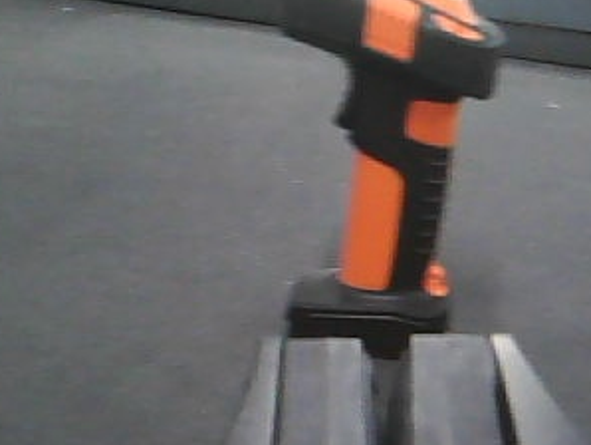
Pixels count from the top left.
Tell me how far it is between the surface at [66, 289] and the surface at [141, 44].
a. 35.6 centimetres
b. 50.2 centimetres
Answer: b
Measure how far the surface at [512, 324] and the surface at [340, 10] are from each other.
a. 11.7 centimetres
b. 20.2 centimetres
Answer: b
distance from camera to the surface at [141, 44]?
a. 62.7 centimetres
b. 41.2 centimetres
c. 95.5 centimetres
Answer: c
